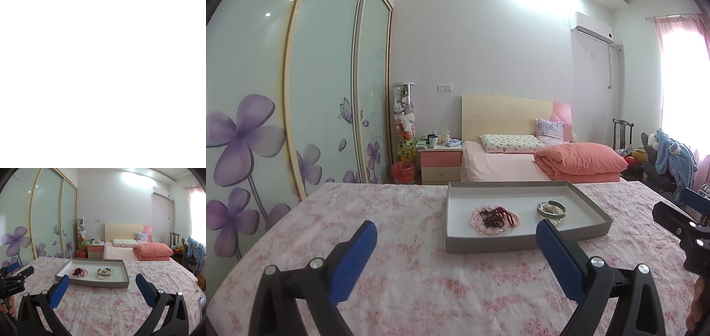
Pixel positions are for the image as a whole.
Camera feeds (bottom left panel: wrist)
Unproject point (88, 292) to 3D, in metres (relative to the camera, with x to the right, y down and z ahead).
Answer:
(-0.054, 0.154, 0.268)

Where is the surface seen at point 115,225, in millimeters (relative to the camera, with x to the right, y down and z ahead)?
(372, -762, 2181)

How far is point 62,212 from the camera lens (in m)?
1.464

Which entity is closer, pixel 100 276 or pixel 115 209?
pixel 100 276

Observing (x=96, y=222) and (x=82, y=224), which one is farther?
(x=96, y=222)

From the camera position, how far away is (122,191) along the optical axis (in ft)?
6.187

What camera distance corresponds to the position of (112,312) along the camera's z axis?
0.189m

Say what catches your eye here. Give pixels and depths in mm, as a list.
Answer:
- tray (90,281): 288 mm
- floral cloth (115,303): 220 mm

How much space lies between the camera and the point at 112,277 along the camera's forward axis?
14.34 inches

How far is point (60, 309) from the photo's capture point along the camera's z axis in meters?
0.178

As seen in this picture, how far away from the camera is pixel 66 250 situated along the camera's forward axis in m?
1.781

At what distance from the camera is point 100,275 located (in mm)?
363

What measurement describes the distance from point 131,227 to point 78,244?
66.00 inches

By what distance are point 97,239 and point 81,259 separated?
183.3 centimetres

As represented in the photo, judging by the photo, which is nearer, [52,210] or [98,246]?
[52,210]

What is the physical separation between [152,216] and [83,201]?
2235 millimetres

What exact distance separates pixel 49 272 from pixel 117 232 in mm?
2105

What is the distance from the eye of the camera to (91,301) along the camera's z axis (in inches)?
9.14
